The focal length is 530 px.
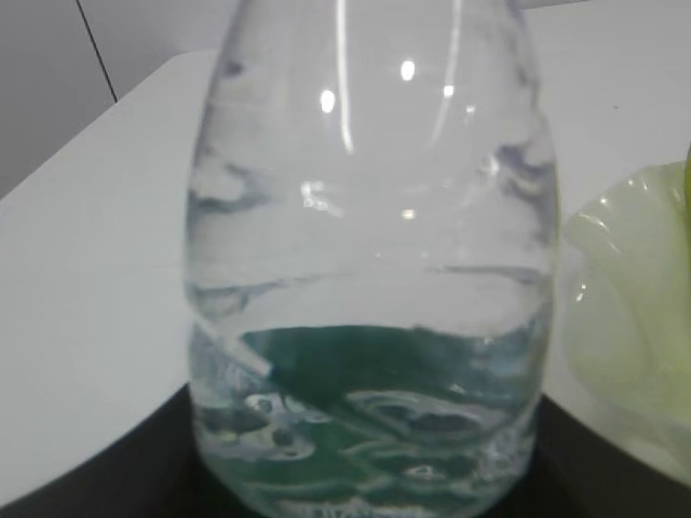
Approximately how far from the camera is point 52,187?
0.45m

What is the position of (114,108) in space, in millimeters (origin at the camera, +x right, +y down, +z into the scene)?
(-268, -155, 620)

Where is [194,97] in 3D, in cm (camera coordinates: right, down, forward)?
(-17.5, -16.6, 61.5)

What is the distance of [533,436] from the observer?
0.264 feet

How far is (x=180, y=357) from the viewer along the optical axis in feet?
0.84

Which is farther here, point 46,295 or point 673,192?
point 46,295

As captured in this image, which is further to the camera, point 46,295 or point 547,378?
point 46,295

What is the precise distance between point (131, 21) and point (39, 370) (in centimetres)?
69.8

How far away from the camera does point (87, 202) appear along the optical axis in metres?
0.42

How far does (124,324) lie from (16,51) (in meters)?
0.77

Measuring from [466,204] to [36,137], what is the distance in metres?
0.85

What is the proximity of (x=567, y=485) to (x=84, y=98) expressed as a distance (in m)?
0.97

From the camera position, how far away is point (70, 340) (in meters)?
0.28

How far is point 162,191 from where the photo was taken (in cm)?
41.7

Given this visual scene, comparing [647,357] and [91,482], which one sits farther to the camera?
[647,357]

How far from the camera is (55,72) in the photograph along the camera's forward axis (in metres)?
0.86

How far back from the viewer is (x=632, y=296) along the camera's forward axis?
0.661ft

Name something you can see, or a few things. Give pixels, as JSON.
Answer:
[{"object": "water bottle", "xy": [366, 270]}]
